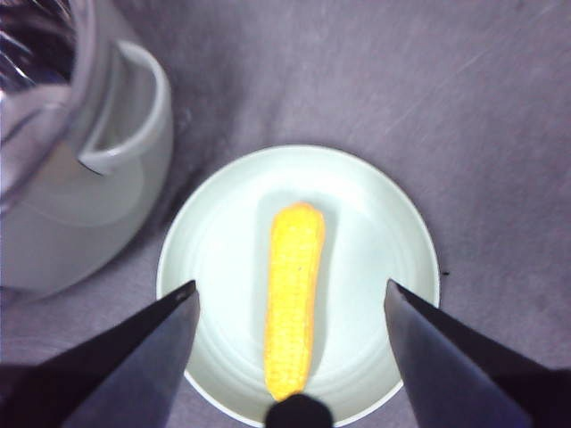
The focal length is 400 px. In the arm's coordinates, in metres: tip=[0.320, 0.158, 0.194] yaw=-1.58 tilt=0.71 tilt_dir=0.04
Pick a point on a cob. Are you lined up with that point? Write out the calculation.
Cob: pixel (293, 300)
Spot straight below the gripper: (299, 321)
Gap right in the picture ~ -0.004 m
Gap up in the picture ~ 0.014 m
Picture right, in the arm's axes = (cos(yaw), sin(yaw)) = (cos(-1.58), sin(-1.58)) = (-0.009, -1.000)
Picture up, in the arm's axes = (-sin(yaw), cos(yaw)) = (1.000, -0.009)
Move = gap right * picture right + gap up * picture up = -0.004 * (-0.009, -1.000) + 0.014 * (1.000, -0.009) = (0.014, 0.004) m
Target = tip + move = (0.320, 0.158) + (0.014, 0.004) = (0.334, 0.162) m
Distance to move = sqrt(0.014**2 + 0.004**2) = 0.015 m
Lined up (within 0.02 m)? 0.015 < 0.02, so yes
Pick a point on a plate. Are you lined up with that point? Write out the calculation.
Plate: pixel (214, 242)
Spot straight below the gripper: (299, 321)
Gap right in the picture ~ -0.068 m
Gap up in the picture ~ 0.061 m
Picture right, in the arm's axes = (cos(yaw), sin(yaw)) = (cos(-1.58), sin(-1.58)) = (-0.009, -1.000)
Picture up, in the arm's axes = (-sin(yaw), cos(yaw)) = (1.000, -0.009)
Move = gap right * picture right + gap up * picture up = -0.068 * (-0.009, -1.000) + 0.061 * (1.000, -0.009) = (0.062, 0.067) m
Target = tip + move = (0.320, 0.158) + (0.062, 0.067) = (0.382, 0.225) m
Distance to move = sqrt(0.062**2 + 0.067**2) = 0.091 m
Lined up (within 0.02 m)? 0.091 >= 0.02, so no
